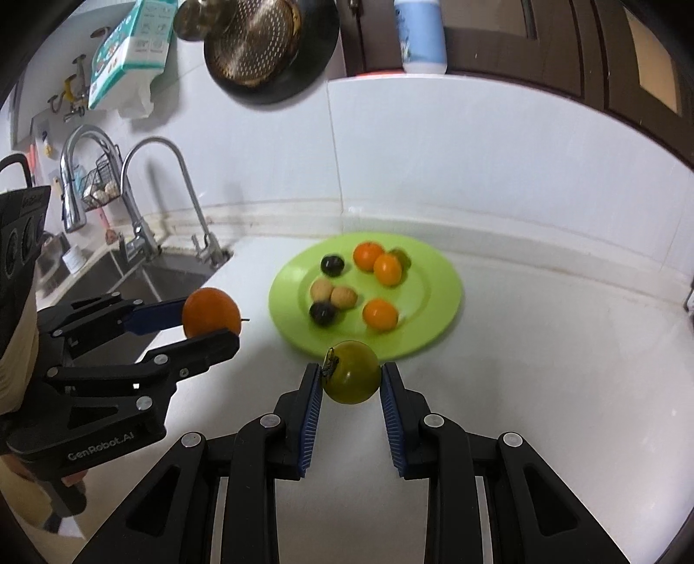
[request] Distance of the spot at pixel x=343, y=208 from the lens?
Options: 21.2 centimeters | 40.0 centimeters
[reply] 40.0 centimeters
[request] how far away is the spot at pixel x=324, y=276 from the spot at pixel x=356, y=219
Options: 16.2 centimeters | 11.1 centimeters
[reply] 11.1 centimeters
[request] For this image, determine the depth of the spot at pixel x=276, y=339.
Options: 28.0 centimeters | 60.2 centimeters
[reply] 28.0 centimeters
